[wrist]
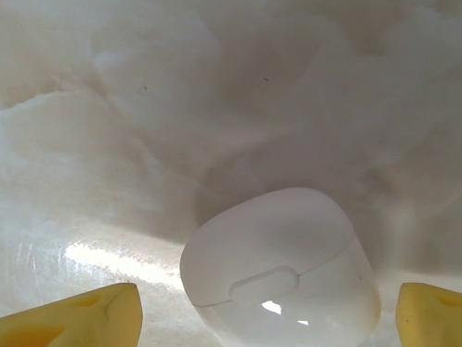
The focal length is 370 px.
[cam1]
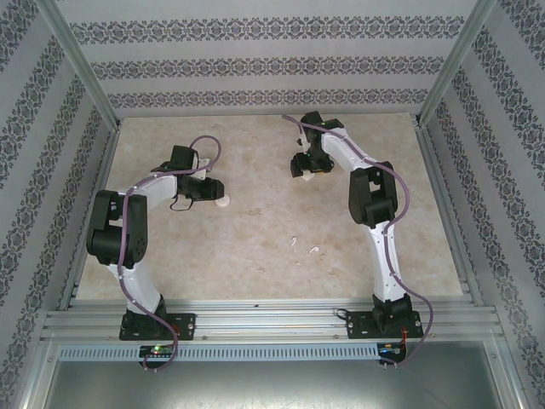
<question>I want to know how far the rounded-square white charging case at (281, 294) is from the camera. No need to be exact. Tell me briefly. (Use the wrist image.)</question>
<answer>Around 84 mm.</answer>
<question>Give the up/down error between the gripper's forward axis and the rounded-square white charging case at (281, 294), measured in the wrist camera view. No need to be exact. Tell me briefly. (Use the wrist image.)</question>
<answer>Jog 9 mm up.</answer>
